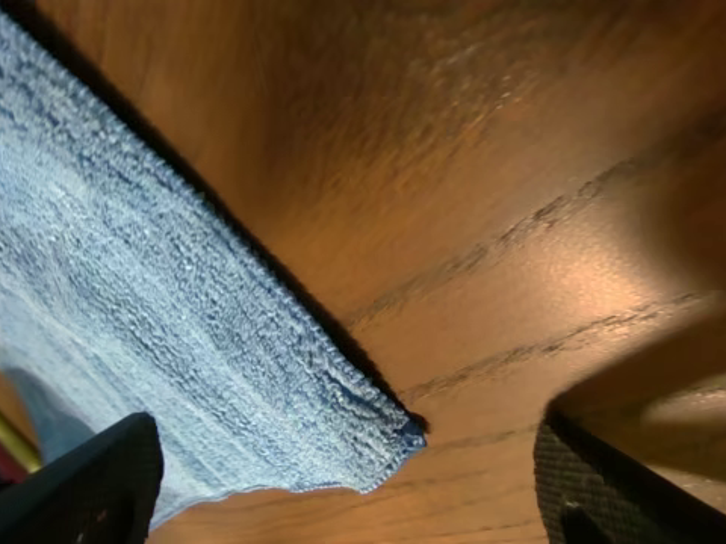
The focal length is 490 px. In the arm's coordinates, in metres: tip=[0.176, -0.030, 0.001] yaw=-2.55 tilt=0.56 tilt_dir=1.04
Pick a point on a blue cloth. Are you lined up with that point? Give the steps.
Blue cloth: pixel (118, 302)
Going straight down, the gripper lands at: (391, 376)
Error right in the picture ≈ -0.099 m
Error up in the picture ≈ -0.024 m (as if seen from straight overhead; perspective puts the point's pixel above the landing spot)
Picture right, in the arm's axes = (cos(yaw), sin(yaw)) = (cos(-2.55), sin(-2.55)) = (-0.830, -0.558)
Picture up, in the arm's axes = (-sin(yaw), cos(yaw)) = (0.558, -0.830)
Move = error right · picture right + error up · picture up = -0.099 · (-0.830, -0.558) + (-0.024) · (0.558, -0.830) = (0.069, 0.075) m
Goal = tip + move = (0.176, -0.030) + (0.069, 0.075) = (0.245, 0.045) m
Distance to move = √(0.069² + 0.075²) = 0.102 m
Lined up (within 0.02 m)? 0.102 ≥ 0.02, so no
